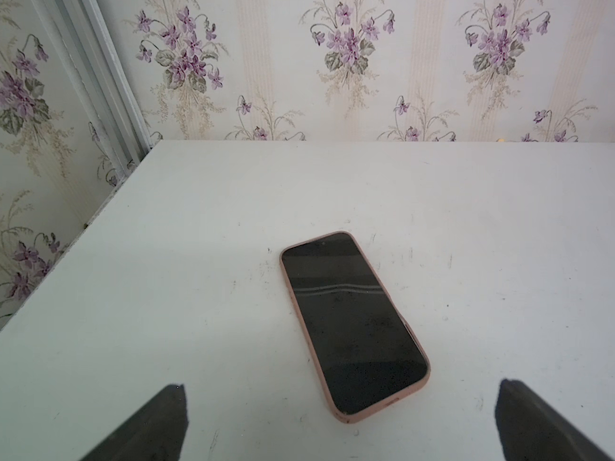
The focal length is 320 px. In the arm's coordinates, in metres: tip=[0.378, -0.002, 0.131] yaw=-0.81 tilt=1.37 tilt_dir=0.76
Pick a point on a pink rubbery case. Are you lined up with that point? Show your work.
Pink rubbery case: pixel (353, 327)
Where the gripper would land if it went straight down: below the picture
Gap right in the picture ≈ 0.004 m
Gap up in the picture ≈ 0.097 m
Picture right, in the arm's axes = (cos(yaw), sin(yaw)) = (cos(-0.81), sin(-0.81)) = (0.689, -0.724)
Picture up, in the arm's axes = (-sin(yaw), cos(yaw)) = (0.724, 0.689)
Move = gap right × picture right + gap up × picture up = 0.004 × (0.689, -0.724) + 0.097 × (0.724, 0.689) = (0.073, 0.064) m
Target = tip + move = (0.378, -0.002) + (0.073, 0.064) = (0.451, 0.062) m
Length of the move = √(0.073² + 0.064²) = 0.097 m
Lined up (within 0.02 m)? 0.097 ≥ 0.02, so no
